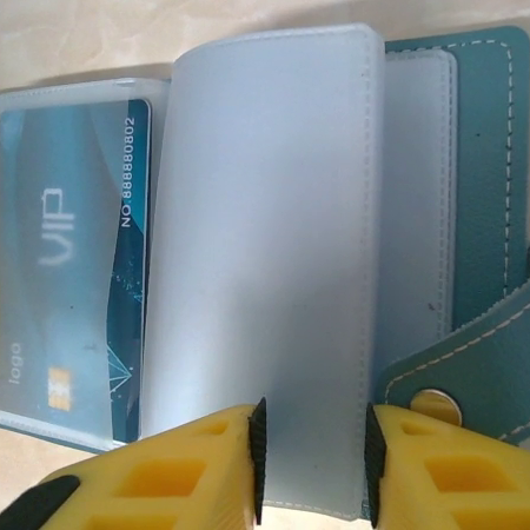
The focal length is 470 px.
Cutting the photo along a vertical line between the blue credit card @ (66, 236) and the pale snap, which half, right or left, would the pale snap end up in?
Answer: right
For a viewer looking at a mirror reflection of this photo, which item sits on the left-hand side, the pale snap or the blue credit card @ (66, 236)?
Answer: the pale snap
